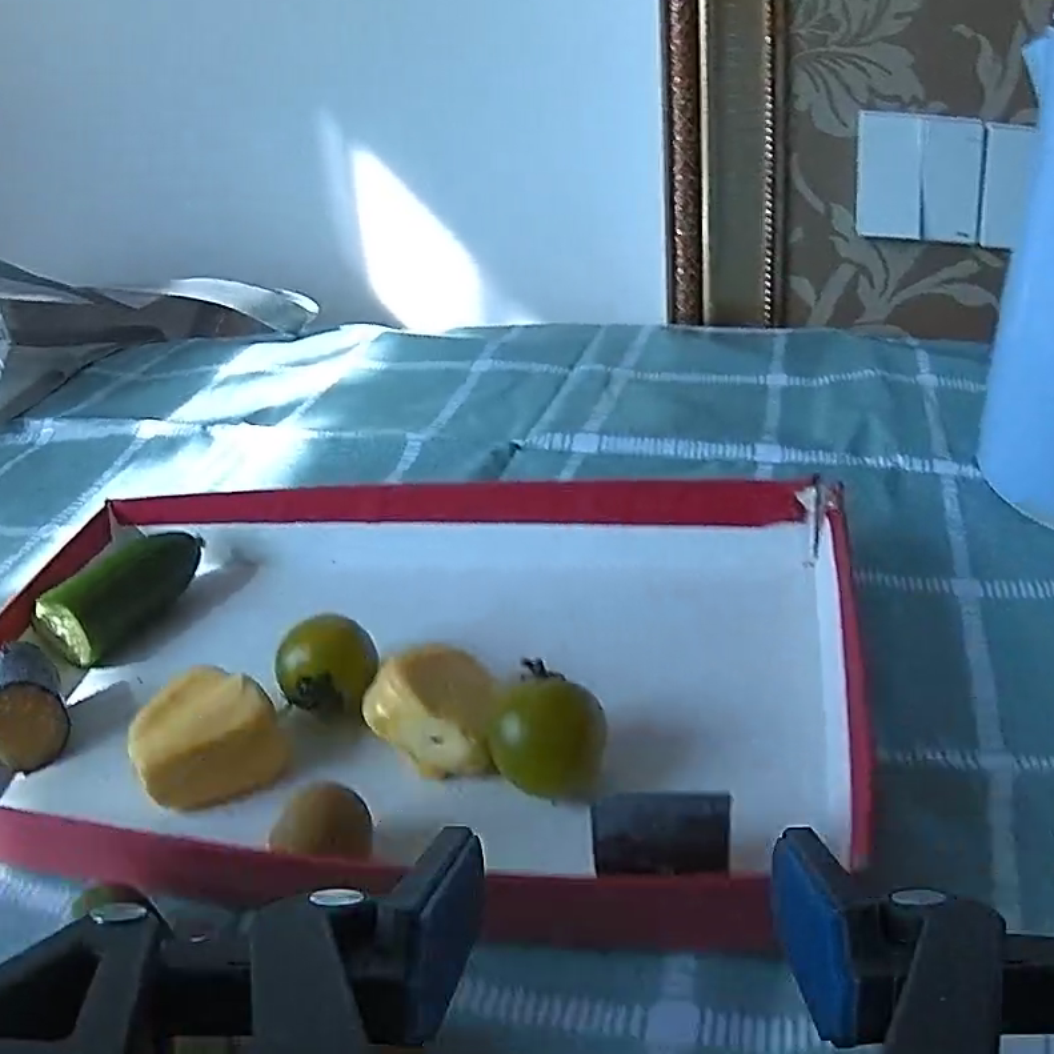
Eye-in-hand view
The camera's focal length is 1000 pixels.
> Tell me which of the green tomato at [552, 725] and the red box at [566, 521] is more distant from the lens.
the red box
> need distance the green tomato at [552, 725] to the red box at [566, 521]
13.0 centimeters
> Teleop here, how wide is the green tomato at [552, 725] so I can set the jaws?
3.4 centimeters
